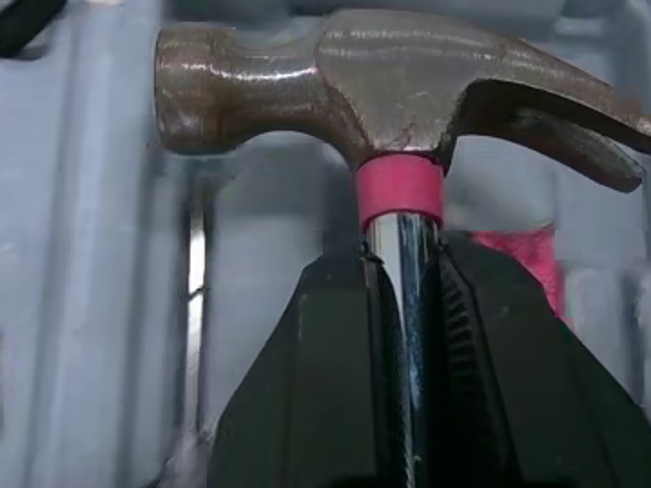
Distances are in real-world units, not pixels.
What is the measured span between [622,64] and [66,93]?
11.6 cm

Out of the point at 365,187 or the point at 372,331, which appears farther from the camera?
the point at 365,187

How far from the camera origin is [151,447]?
0.400 ft

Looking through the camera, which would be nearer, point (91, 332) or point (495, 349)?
point (495, 349)

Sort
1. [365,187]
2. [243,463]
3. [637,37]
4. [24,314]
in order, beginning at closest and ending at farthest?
[243,463], [365,187], [24,314], [637,37]

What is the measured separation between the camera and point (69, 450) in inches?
4.86

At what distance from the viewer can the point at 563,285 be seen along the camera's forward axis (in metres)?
0.134

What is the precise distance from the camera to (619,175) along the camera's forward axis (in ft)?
0.365

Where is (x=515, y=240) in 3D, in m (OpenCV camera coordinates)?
(0.036, -0.001, 0.135)

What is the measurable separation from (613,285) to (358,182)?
0.063 meters

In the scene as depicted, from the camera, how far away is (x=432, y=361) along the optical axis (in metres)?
0.084

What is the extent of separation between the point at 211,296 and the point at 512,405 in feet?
0.248

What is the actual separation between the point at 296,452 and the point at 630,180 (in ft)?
0.256

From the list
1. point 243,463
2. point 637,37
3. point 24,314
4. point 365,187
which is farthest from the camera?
point 637,37

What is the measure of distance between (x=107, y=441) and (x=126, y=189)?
45 millimetres

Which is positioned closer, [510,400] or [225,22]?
[510,400]

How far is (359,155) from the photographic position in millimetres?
100

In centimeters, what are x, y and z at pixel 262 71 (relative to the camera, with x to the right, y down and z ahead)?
(-0.9, -2.5, 10.4)

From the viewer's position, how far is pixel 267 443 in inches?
2.49

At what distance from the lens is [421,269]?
9.2 centimetres

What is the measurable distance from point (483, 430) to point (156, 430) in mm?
71

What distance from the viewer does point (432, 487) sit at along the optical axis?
77 millimetres

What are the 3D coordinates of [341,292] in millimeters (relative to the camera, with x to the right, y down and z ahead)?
(2, 5, 78)
